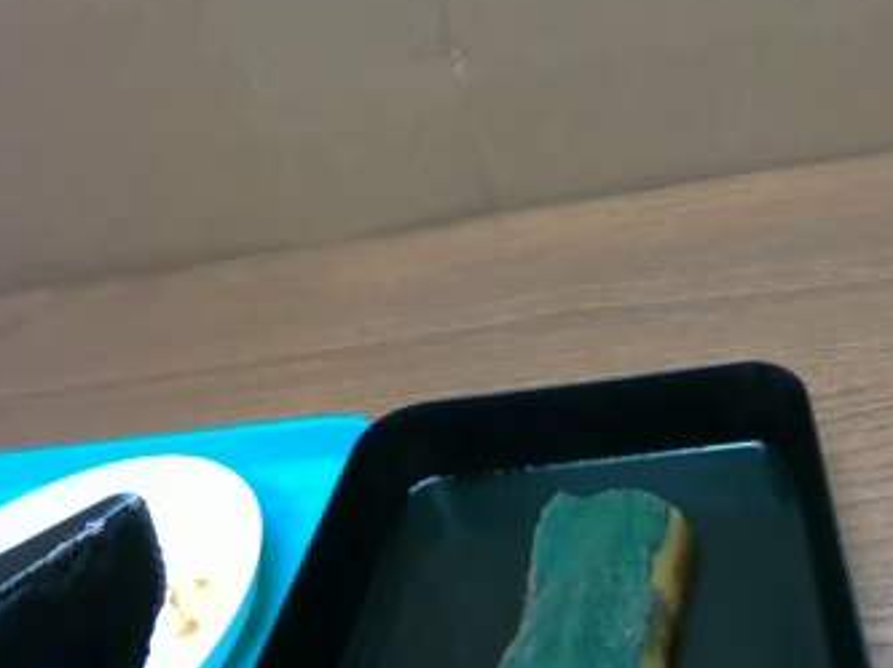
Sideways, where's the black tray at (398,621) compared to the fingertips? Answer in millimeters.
65 mm left.
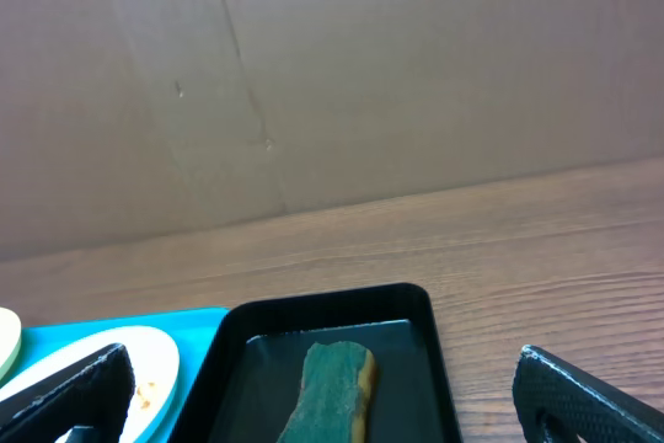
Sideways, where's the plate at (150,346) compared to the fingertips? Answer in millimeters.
168 mm left.
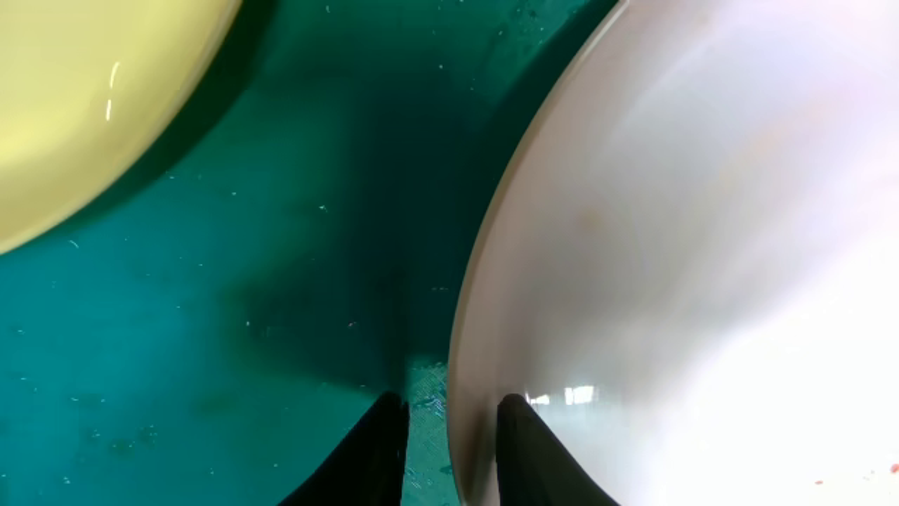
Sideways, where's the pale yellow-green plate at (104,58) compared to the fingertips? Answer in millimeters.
59 mm left.
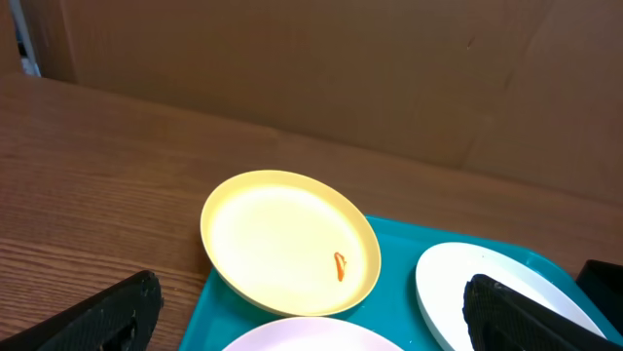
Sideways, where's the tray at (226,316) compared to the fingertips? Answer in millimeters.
70 mm left.
